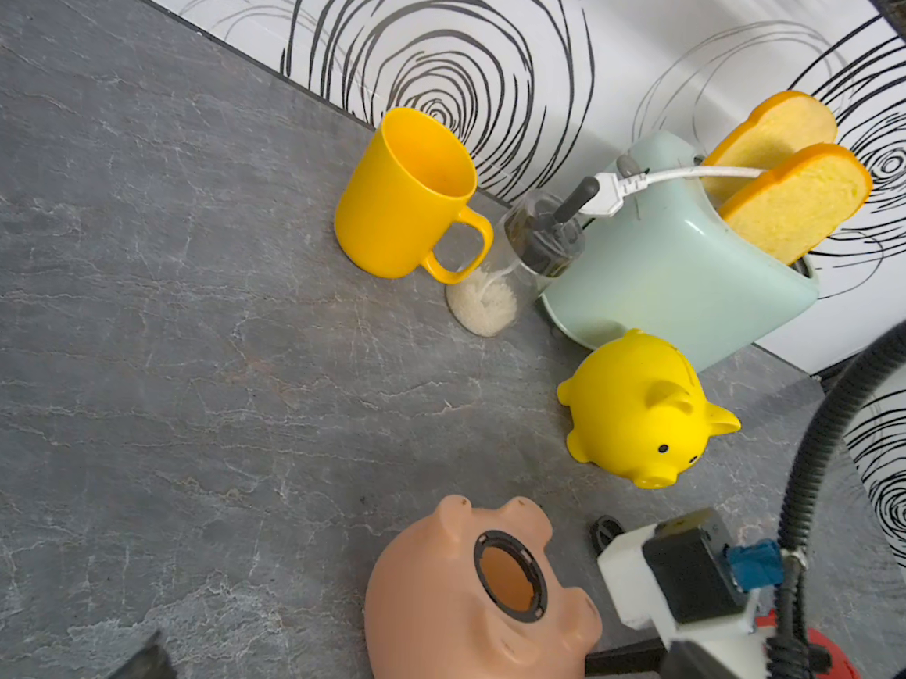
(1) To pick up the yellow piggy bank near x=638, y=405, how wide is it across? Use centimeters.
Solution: Somewhere near 11.2 cm.
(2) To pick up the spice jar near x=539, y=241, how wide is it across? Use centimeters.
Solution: Somewhere near 5.1 cm.
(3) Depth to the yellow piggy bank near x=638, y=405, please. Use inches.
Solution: I'd estimate 15.8 in.
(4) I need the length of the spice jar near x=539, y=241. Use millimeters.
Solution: It measures roughly 113 mm.
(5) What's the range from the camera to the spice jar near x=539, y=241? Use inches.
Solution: That's 15.1 in.
